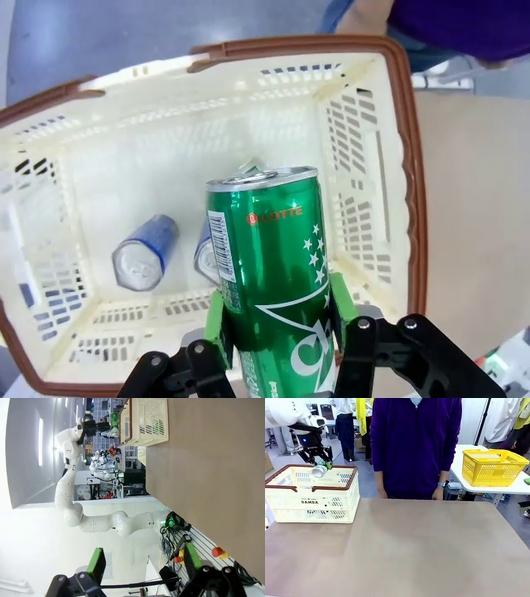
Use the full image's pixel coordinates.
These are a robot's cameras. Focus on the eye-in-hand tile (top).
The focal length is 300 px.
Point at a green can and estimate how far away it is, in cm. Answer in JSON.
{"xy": [273, 275], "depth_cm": 10.6}
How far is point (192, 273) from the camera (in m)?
0.398
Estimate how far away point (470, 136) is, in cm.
43.1
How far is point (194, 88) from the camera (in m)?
0.245
